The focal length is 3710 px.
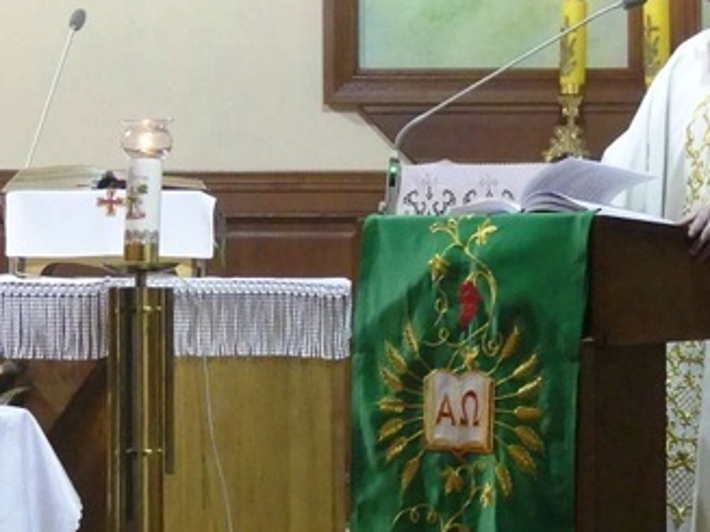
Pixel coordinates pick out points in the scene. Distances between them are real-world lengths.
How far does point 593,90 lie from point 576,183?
681 cm

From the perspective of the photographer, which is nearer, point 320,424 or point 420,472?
point 420,472

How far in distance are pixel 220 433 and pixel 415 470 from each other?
2.22 meters

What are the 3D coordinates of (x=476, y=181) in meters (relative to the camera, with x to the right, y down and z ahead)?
(0.42, -0.29, 12.82)

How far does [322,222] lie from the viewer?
13.4 m

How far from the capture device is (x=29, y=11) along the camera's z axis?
1375 centimetres

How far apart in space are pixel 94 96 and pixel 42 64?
242mm

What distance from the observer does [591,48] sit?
1322cm

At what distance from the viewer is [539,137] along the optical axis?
13314mm

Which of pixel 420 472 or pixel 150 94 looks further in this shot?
pixel 150 94

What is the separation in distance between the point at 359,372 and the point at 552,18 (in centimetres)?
687

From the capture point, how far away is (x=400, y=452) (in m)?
6.45

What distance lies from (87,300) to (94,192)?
0.38 metres

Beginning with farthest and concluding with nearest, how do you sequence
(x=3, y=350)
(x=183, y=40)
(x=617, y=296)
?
(x=183, y=40) → (x=3, y=350) → (x=617, y=296)

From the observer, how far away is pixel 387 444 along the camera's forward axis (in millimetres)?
6479

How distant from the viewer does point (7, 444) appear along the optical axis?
25.7 feet

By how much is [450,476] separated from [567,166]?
57 centimetres

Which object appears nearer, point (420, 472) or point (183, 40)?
point (420, 472)

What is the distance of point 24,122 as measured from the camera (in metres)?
13.7

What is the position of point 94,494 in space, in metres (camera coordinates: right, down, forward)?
(-0.59, 0.52, 8.39)

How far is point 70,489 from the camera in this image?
800cm

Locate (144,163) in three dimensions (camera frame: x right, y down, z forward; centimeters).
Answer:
(-45, -22, 789)

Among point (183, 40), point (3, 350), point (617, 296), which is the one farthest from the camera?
point (183, 40)
